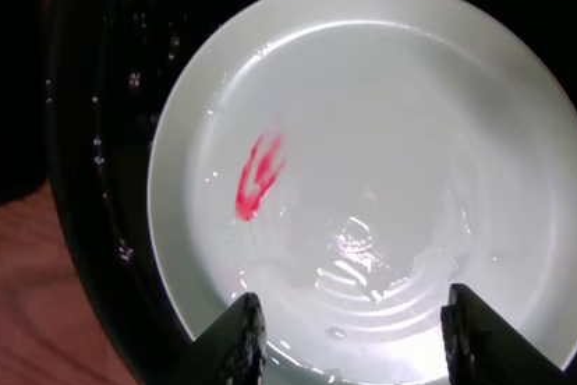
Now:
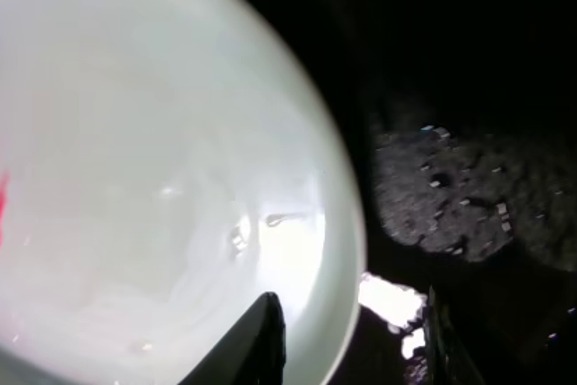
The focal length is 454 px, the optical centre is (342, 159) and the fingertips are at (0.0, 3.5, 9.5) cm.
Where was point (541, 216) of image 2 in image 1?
out of view
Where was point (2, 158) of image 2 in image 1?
[285, 148]
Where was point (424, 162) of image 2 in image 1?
out of view
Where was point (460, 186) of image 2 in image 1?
out of view
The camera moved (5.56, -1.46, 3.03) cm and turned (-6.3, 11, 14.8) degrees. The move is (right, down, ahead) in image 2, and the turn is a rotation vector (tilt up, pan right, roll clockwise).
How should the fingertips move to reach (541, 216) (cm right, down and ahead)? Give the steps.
Same point in image 1: out of view, so can't triangulate
Depth by eye ≈ 14.1 cm
Right of the camera = (x - centre x) * depth / focal length = (541 - 342) * 14.1 / 454 = 6.2 cm
Down from the camera = (y - centre y) * depth / focal length = (216 - 159) * 14.1 / 454 = 1.8 cm
Offset = (right, down, depth) - fingertips = (6.2, 1.8, 14.1) - (0.0, 3.5, 9.5) = (6.2, -1.7, 4.6) cm
Between the fingers? no
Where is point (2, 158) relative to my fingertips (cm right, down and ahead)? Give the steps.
Same point in image 1: (285, 148)
Lens distortion: small
Without the rotation = (285, 148) rotated by (6.3, -11, -14.8) degrees = (186, 124)
Disparity in x = 186 - 2 = 184 px
Pixels from centre = 186 - 342 = -156 px
Depth = (focal length * move right - pixels from centre * move ahead) / disparity = (454 * 5.56 - (-156) * 3.03) / 184 = (2524.24 - (-472.68)) / 184 = 2996.92 / 184 = 16.3 cm
Right of the camera ≈ -12.4 cm
Down from the camera ≈ -0.1 cm
Offset = (right, down, depth) - fingertips = (-12.4, -0.1, 16.3) - (0.0, 3.5, 9.5) = (-12.4, -3.6, 6.8) cm
Between the fingers? no
